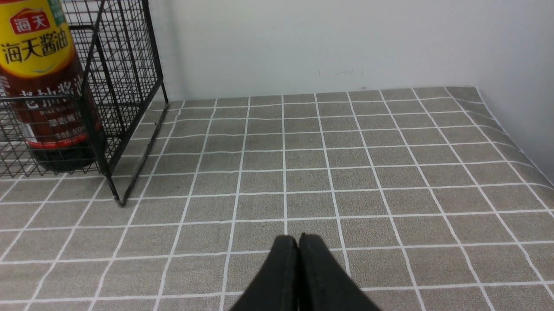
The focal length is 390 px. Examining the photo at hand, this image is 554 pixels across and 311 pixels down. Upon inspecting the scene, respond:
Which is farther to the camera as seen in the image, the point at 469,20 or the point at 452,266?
the point at 469,20

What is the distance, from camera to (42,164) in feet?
1.185

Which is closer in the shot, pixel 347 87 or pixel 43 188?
pixel 43 188

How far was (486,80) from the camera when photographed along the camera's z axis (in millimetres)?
569

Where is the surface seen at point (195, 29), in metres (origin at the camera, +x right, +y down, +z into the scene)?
(-0.120, -0.179, 0.526)

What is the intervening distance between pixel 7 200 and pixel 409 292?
391 mm

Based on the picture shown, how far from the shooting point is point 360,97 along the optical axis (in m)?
0.564

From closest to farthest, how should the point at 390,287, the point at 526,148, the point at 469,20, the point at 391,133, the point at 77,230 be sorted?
the point at 390,287, the point at 77,230, the point at 391,133, the point at 469,20, the point at 526,148

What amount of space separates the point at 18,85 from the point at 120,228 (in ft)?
0.470

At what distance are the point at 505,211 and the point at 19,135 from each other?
561 millimetres

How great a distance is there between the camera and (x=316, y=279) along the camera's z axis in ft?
0.287

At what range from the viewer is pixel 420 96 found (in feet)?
1.835

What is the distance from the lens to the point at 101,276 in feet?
1.027

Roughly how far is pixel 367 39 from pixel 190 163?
292mm

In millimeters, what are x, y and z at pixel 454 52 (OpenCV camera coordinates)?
(234, -153, 546)

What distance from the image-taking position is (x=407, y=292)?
29.1cm

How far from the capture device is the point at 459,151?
44.4cm

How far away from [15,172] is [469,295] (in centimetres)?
46.9

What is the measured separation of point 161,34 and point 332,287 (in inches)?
20.46

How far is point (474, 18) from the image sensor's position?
520 mm

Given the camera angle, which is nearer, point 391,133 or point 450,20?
point 391,133

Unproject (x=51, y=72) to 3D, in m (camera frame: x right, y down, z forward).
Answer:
(-0.185, -0.071, 0.312)

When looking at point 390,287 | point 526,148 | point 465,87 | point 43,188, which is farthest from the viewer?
point 526,148
